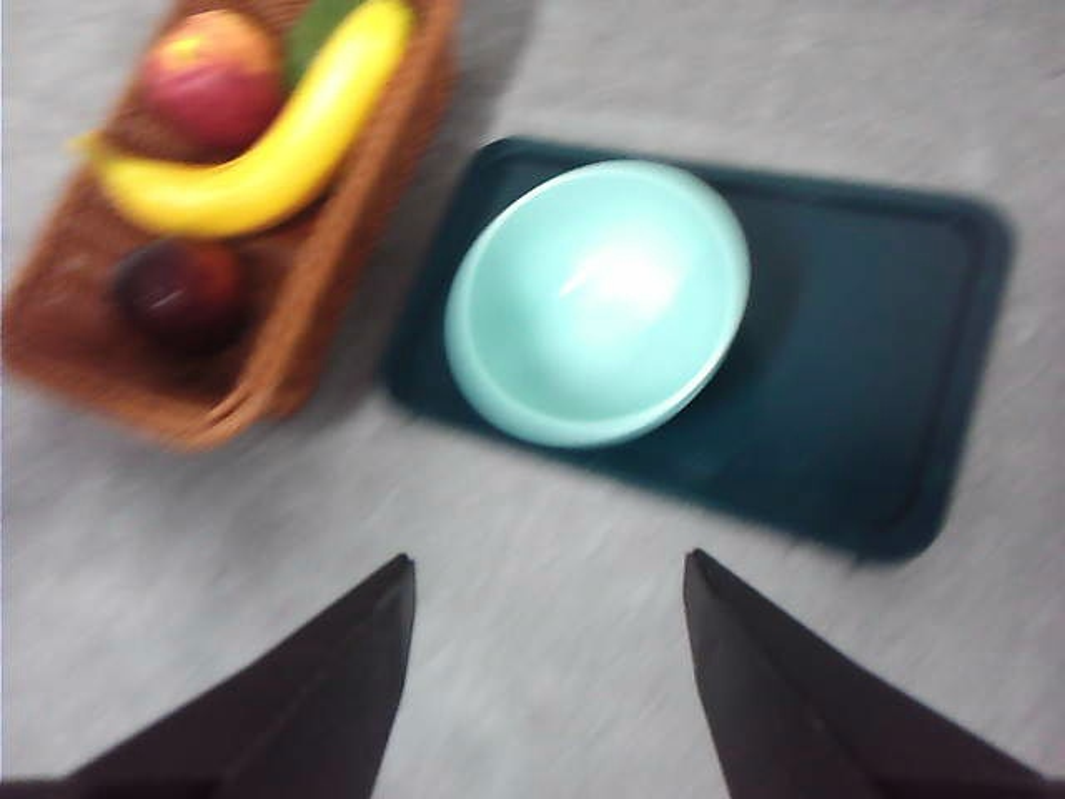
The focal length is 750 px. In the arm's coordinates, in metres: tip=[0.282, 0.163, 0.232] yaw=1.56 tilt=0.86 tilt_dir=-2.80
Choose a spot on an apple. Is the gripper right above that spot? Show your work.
Apple: at (212, 75)
Spot straight below the gripper: (729, 672)
Error right in the picture ≈ -0.235 m
Error up in the picture ≈ 0.298 m
Picture right, in the arm's axes = (cos(yaw), sin(yaw)) = (cos(1.56), sin(1.56)) = (0.011, 1.000)
Picture up, in the arm's axes = (-sin(yaw), cos(yaw)) = (-1.000, 0.011)
Move = error right × picture right + error up × picture up = -0.235 × (0.011, 1.000) + 0.298 × (-1.000, 0.011) = (-0.301, -0.232) m
New position = tip + move = (0.282, 0.163) + (-0.301, -0.232) = (-0.019, -0.069) m
Distance to move = √((-0.301)² + (-0.232)²) = 0.380 m
Lined up (within 0.02 m)? 0.380 ≥ 0.02, so no
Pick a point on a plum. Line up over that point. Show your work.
Plum: at (183, 290)
Spot straight below the gripper: (729, 672)
Error right in the picture ≈ -0.240 m
Error up in the picture ≈ 0.175 m
Picture right, in the arm's axes = (cos(yaw), sin(yaw)) = (cos(1.56), sin(1.56)) = (0.011, 1.000)
Picture up, in the arm's axes = (-sin(yaw), cos(yaw)) = (-1.000, 0.011)
Move = error right × picture right + error up × picture up = -0.240 × (0.011, 1.000) + 0.175 × (-1.000, 0.011) = (-0.178, -0.238) m
New position = tip + move = (0.282, 0.163) + (-0.178, -0.238) = (0.104, -0.075) m
Distance to move = √((-0.178)² + (-0.238)²) = 0.297 m
Lined up before moving (within 0.02 m)? 0.297 ≥ 0.02, so no
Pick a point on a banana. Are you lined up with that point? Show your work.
Banana: at (273, 140)
Spot straight below the gripper: (729, 672)
Error right in the picture ≈ -0.205 m
Error up in the picture ≈ 0.263 m
Picture right, in the arm's axes = (cos(yaw), sin(yaw)) = (cos(1.56), sin(1.56)) = (0.011, 1.000)
Picture up, in the arm's axes = (-sin(yaw), cos(yaw)) = (-1.000, 0.011)
Move = error right × picture right + error up × picture up = -0.205 × (0.011, 1.000) + 0.263 × (-1.000, 0.011) = (-0.265, -0.202) m
New position = tip + move = (0.282, 0.163) + (-0.265, -0.202) = (0.017, -0.039) m
Distance to move = √((-0.265)² + (-0.202)²) = 0.333 m
Lined up (within 0.02 m)? 0.333 ≥ 0.02, so no
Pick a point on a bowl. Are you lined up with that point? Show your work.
Bowl: at (599, 300)
Spot straight below the gripper: (729, 672)
Error right in the picture ≈ -0.044 m
Error up in the picture ≈ 0.167 m
Picture right, in the arm's axes = (cos(yaw), sin(yaw)) = (cos(1.56), sin(1.56)) = (0.011, 1.000)
Picture up, in the arm's axes = (-sin(yaw), cos(yaw)) = (-1.000, 0.011)
Move = error right × picture right + error up × picture up = -0.044 × (0.011, 1.000) + 0.167 × (-1.000, 0.011) = (-0.167, -0.042) m
New position = tip + move = (0.282, 0.163) + (-0.167, -0.042) = (0.115, 0.121) m
Distance to move = √((-0.167)² + (-0.042)²) = 0.172 m
Lined up (within 0.02 m)? 0.172 ≥ 0.02, so no
